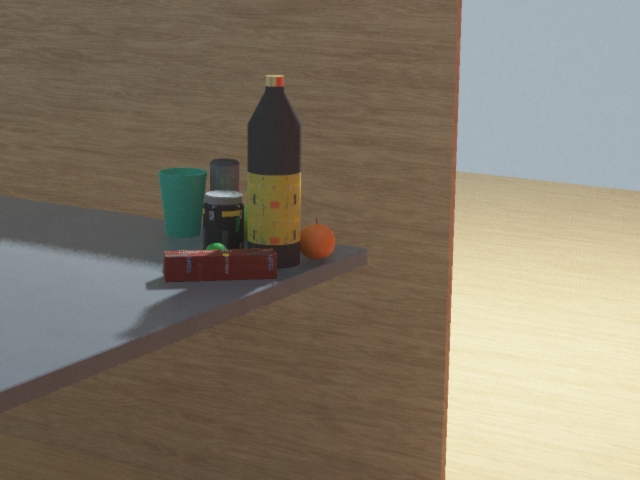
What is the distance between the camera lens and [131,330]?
2.016 m

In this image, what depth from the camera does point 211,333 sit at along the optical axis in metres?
3.134

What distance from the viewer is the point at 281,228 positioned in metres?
2.363

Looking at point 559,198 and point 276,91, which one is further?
point 559,198

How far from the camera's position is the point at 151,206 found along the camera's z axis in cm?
315.4

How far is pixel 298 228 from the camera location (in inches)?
94.07

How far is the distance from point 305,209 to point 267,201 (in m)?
0.604

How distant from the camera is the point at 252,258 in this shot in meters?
2.296

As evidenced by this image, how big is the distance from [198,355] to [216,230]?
0.789m

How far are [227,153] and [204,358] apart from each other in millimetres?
460

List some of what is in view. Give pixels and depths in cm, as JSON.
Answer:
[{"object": "cup", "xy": [182, 200], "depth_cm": 256.9}, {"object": "bottle", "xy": [274, 175], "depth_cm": 234.2}]

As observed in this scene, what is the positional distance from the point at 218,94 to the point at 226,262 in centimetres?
79.8

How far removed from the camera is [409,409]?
2.914m

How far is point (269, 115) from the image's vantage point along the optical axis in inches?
91.77

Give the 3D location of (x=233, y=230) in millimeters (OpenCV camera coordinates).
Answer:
(-145, -16, 2430)

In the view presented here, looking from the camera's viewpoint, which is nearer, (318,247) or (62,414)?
(318,247)

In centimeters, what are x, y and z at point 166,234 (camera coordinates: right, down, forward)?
(-27.6, -1.0, 261.3)
